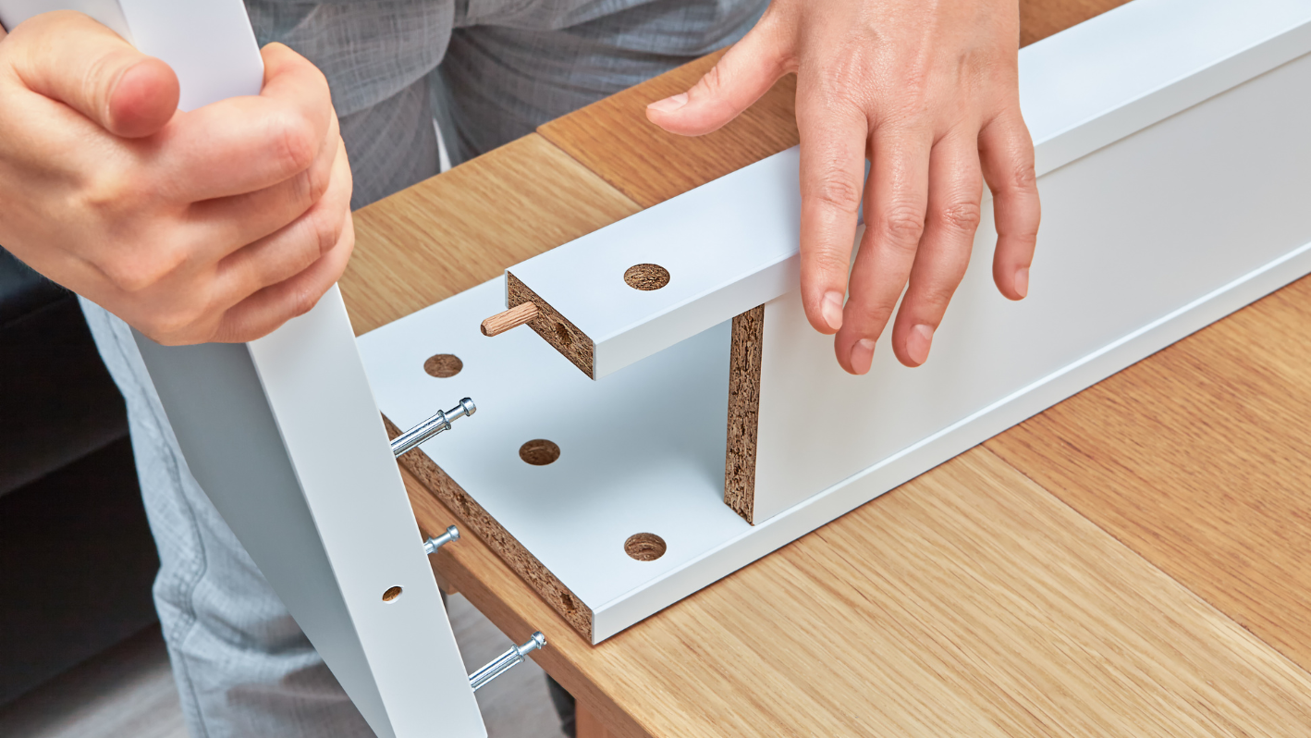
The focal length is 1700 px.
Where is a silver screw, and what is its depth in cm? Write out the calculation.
Location: (432, 426)
Endpoints: (392, 449), (472, 402)
Apparent size = √((472 - 392)² + (449 - 402)²) = 93 px
Actual size ≈ 2.8 cm
Depth = focal length × actual size / apparent size = 1700 × 2.8 / 93 = 51.2 cm
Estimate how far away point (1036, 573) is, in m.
0.536
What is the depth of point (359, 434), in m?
0.429
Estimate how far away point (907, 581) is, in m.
0.534
